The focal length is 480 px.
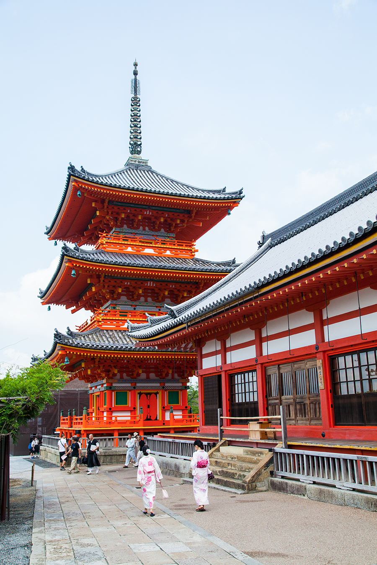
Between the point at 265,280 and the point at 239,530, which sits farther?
the point at 265,280

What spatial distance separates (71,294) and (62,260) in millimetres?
5340

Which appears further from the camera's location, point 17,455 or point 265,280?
point 17,455

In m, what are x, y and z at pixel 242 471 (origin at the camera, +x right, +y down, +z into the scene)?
(1.31, 4.56, 11.45)

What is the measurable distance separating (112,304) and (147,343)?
20.0 ft

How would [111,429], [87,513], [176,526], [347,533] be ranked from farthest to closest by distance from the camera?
[111,429]
[87,513]
[176,526]
[347,533]

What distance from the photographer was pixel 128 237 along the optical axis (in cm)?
2550

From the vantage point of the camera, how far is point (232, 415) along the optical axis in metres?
15.6

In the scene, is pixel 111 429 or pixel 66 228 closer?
pixel 111 429

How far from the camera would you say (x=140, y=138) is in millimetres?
32250

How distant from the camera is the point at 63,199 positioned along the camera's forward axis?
975 inches

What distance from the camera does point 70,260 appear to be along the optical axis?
2206 cm

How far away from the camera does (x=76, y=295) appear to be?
27.8 meters

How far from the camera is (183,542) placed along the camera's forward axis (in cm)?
697

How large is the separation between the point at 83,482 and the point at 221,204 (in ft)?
52.6

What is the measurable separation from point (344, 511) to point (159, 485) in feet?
20.2

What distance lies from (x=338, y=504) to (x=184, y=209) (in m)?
19.8

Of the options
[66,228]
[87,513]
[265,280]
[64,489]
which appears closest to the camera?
[87,513]

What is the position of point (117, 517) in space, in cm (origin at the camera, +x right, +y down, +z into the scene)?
(-135, 447, 903)

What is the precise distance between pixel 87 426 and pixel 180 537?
1473cm

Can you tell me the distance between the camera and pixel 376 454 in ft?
29.3

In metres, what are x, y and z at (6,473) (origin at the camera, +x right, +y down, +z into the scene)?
(-3.64, 3.81, 9.48)

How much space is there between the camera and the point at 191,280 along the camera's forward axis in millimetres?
25203
